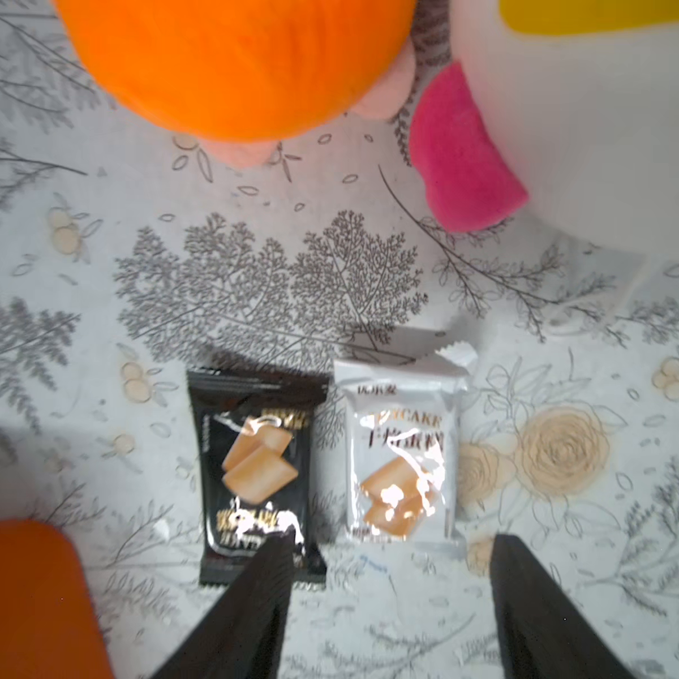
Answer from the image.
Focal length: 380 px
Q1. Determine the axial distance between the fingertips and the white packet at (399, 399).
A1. I'd say 5.5 cm.

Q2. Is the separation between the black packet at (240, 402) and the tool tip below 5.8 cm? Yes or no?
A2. No.

